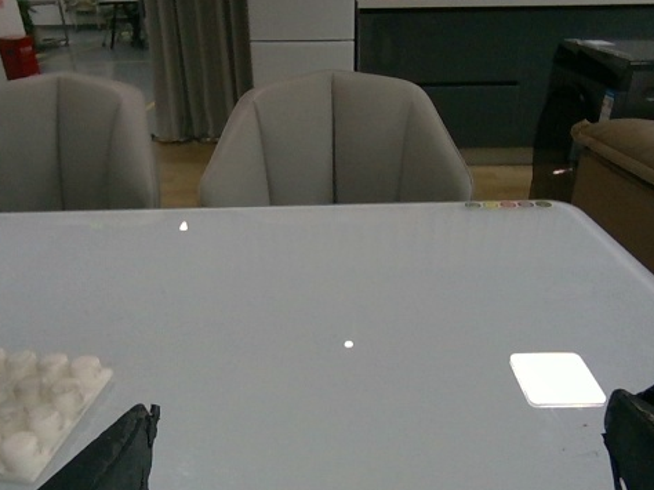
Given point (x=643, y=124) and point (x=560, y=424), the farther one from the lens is point (x=643, y=124).
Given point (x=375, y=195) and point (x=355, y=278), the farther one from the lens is point (x=375, y=195).
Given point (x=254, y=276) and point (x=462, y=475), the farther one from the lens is point (x=254, y=276).
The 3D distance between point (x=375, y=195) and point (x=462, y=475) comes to 67cm.
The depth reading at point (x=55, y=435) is 42cm.
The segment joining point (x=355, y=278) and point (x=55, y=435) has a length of 38cm.
